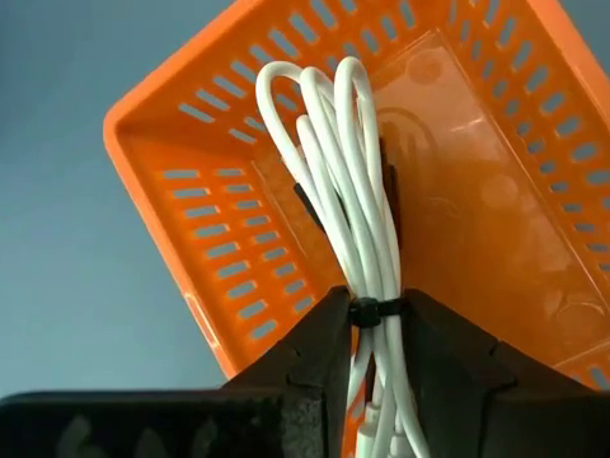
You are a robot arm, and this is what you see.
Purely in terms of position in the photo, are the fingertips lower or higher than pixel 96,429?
Higher.
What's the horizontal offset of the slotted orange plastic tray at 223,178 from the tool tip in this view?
Left 5.4 cm.
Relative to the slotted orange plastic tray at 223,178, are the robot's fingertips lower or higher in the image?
Lower.
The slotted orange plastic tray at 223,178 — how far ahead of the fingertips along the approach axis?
5.3 cm.
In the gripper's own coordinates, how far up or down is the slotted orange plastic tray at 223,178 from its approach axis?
Up 2.2 cm.
